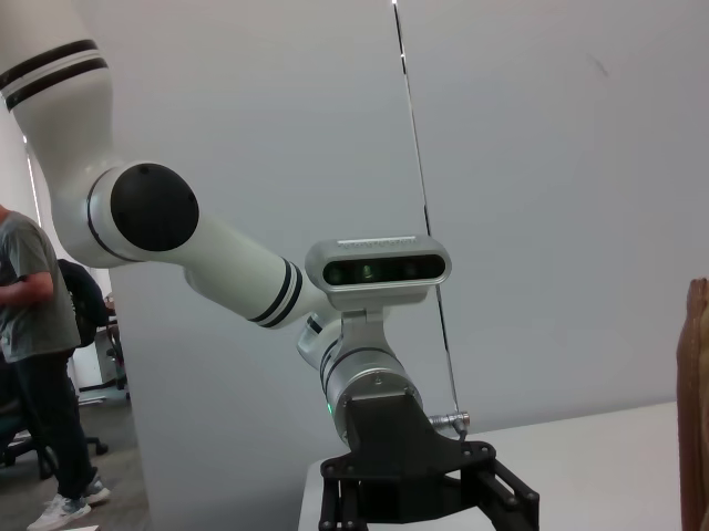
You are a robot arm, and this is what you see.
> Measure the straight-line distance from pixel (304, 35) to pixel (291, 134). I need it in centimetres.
12.2
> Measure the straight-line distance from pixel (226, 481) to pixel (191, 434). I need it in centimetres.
7.7
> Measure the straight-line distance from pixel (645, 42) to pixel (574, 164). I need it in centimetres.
17.0
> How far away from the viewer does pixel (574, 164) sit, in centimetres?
84.9
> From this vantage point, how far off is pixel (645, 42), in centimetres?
83.7
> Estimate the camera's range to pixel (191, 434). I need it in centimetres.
86.7
